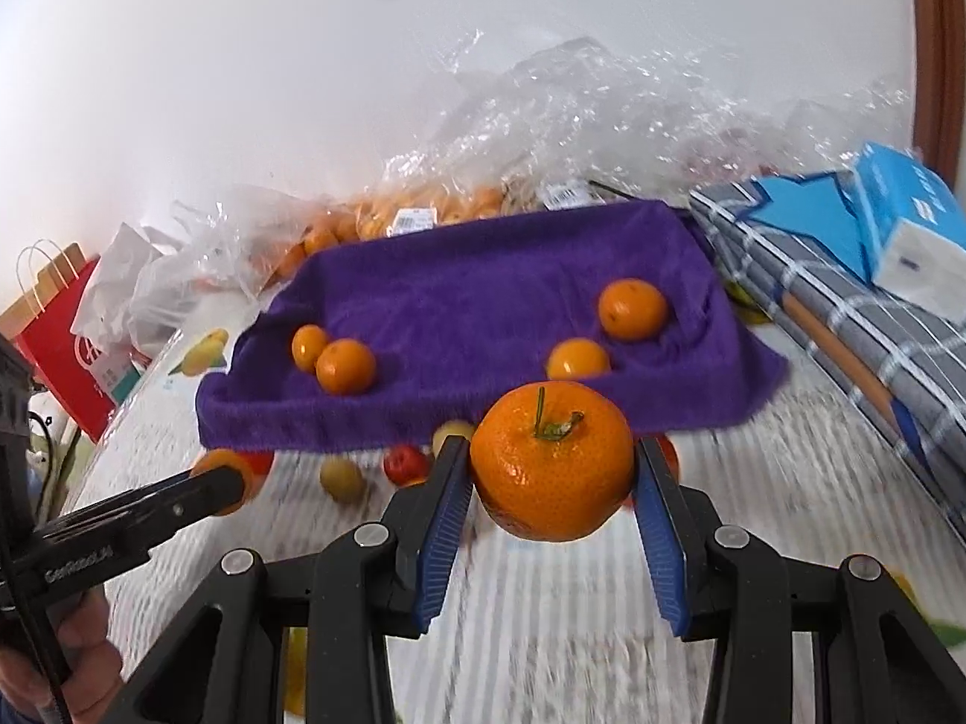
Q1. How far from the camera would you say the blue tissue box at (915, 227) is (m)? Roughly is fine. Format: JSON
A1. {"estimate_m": 0.21}

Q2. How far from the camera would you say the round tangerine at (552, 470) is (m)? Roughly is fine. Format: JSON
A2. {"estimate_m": 0.10}

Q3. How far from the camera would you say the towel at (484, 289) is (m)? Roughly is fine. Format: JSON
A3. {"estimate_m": 0.36}

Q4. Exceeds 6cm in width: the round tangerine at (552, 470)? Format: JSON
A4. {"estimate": false}

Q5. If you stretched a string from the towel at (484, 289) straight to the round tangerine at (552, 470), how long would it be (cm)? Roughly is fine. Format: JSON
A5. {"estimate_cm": 27}

